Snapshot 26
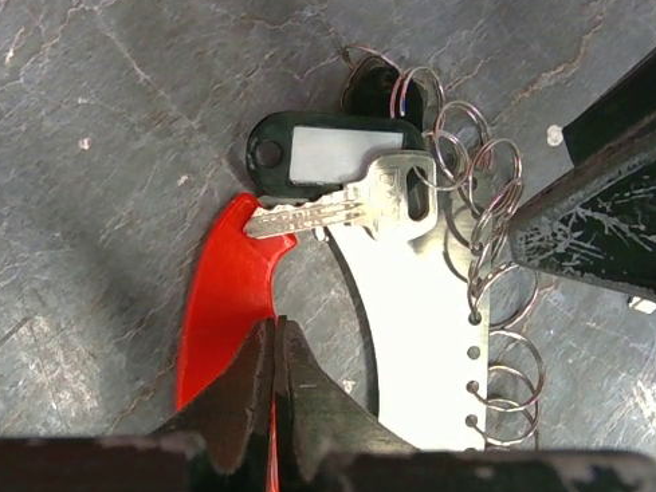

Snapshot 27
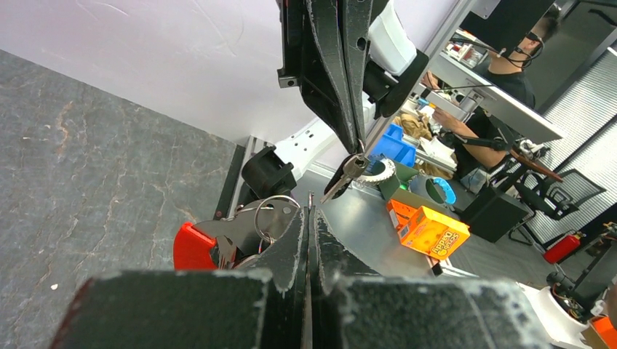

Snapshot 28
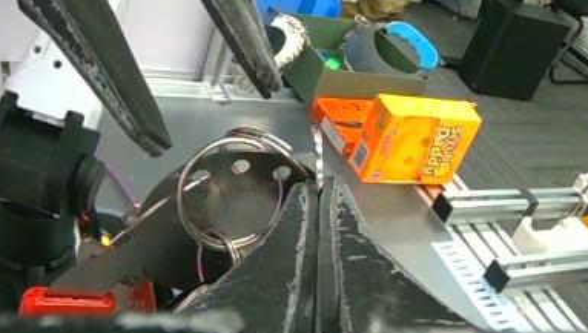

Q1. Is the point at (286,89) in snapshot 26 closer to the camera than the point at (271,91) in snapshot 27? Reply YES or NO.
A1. YES

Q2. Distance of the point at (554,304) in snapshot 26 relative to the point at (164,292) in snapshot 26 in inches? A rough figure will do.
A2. About 5 inches

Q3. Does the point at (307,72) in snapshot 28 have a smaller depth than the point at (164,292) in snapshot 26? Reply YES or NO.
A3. NO

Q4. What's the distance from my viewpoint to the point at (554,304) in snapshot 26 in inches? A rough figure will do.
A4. About 7 inches

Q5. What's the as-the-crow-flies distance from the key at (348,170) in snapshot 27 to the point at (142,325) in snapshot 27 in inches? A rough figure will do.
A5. About 9 inches

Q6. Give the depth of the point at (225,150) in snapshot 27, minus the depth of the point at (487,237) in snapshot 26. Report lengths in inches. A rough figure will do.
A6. 23 inches

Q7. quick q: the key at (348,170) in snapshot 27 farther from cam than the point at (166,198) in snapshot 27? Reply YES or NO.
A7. NO

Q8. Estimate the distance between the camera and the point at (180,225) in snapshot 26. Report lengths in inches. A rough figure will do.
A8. About 6 inches

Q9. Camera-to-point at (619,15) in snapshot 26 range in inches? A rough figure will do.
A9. About 7 inches

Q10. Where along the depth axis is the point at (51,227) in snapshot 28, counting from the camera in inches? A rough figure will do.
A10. About 21 inches

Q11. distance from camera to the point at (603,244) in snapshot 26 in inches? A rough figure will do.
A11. About 5 inches

